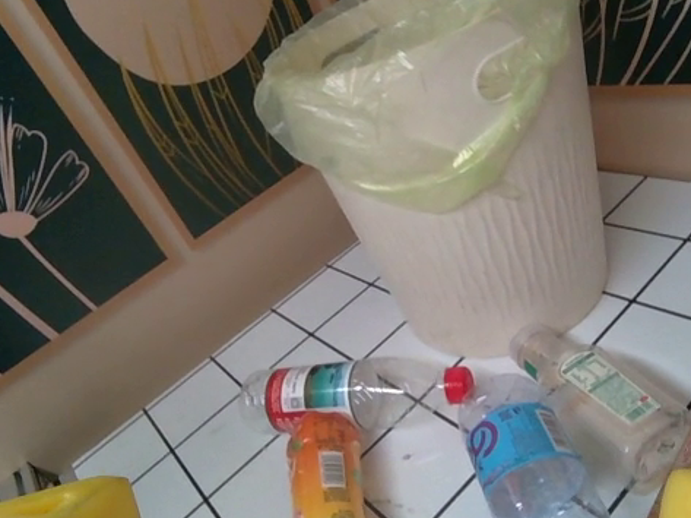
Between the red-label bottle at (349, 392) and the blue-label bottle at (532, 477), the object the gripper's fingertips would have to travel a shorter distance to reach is the blue-label bottle.
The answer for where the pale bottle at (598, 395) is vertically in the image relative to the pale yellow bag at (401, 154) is down.
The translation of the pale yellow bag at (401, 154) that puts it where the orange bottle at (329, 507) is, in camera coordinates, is 0.051 metres left, 0.252 metres down and 0.008 metres forward.
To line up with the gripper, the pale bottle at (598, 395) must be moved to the left in this image.
